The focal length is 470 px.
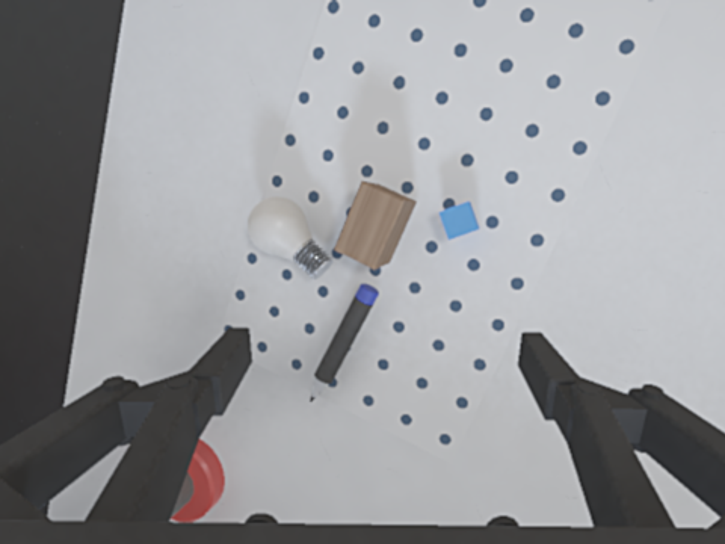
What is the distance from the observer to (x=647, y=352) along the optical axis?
36.0cm

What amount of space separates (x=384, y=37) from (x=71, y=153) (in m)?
1.444

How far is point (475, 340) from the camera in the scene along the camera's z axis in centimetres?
40.2

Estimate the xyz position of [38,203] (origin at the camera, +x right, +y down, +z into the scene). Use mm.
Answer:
(-1031, -220, 1568)

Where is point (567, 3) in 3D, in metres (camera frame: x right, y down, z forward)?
(0.157, -0.205, 0.346)

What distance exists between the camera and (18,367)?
169.1 centimetres

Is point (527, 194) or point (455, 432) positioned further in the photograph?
point (455, 432)

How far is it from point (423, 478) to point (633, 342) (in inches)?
8.79

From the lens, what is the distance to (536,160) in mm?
367

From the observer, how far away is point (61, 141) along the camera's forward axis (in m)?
1.508

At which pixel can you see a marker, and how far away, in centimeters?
(343, 337), 41.9 centimeters

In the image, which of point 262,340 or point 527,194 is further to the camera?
point 262,340

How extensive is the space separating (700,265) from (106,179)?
55.5cm

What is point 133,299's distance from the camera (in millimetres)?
512

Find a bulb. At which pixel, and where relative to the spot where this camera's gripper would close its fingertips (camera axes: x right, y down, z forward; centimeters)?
[286, 234], offset (-7.0, -5.4, 25.4)

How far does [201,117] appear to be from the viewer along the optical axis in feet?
1.504

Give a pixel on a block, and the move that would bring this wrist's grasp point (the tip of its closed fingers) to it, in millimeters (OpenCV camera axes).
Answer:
(459, 219), offset (72, -65, 227)

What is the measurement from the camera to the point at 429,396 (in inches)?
16.58

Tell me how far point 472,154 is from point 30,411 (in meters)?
1.899
